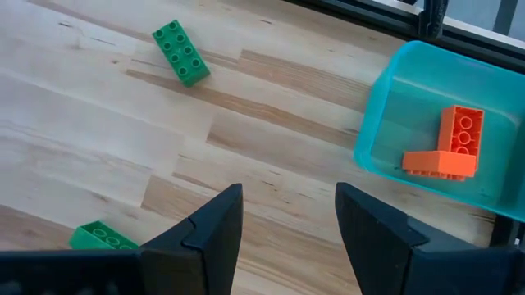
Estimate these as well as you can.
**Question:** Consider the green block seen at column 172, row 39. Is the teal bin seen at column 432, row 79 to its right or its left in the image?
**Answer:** right

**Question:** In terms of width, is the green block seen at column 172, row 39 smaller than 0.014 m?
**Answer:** no

